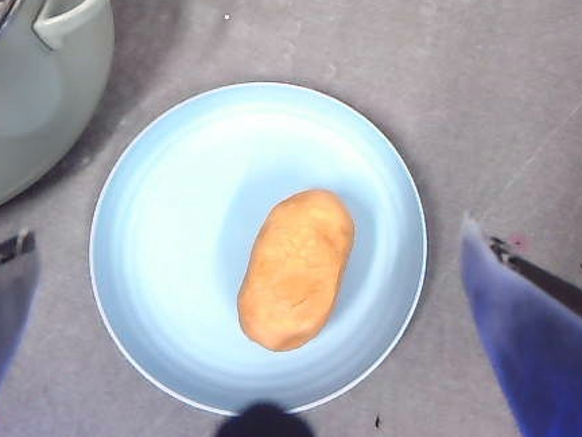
The plate at (177, 212) measures 0.199 m across.
The distance between the camera and the plate at (177, 212) comes out to 0.388 m.
